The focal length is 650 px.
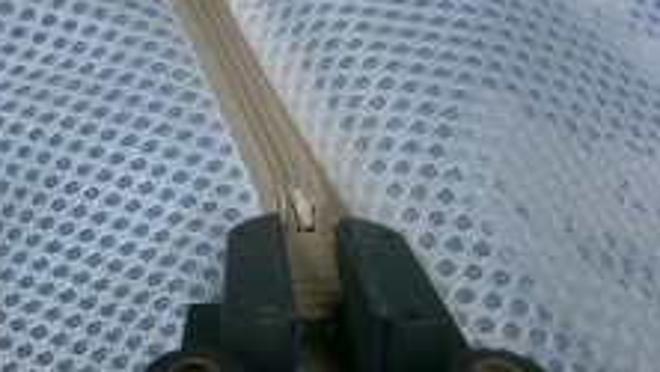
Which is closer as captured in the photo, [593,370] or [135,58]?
[593,370]

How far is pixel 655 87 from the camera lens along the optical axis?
11.9cm

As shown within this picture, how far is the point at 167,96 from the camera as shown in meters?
0.12

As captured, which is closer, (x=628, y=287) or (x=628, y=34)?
(x=628, y=287)

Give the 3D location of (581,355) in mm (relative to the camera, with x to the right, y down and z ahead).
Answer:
(37, 25, 99)

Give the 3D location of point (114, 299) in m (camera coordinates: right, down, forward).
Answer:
(-0.035, 0.018, 0.101)

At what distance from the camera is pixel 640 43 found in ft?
0.41

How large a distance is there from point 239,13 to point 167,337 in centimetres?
6.6

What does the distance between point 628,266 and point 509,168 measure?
0.02m

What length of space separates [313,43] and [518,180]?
0.04 m

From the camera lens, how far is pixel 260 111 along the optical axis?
11.7 centimetres

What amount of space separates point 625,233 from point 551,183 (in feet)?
0.04

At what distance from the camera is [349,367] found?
0.09m

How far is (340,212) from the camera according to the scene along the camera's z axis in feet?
0.35

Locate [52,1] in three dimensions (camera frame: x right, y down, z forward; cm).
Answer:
(-5.3, -3.5, 12.0)

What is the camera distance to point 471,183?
4.19 inches

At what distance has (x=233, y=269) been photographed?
84 mm

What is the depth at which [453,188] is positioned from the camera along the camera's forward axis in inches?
4.16

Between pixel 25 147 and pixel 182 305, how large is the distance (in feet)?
0.14

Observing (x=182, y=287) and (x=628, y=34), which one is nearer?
(x=182, y=287)

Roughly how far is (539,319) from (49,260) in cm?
7.9
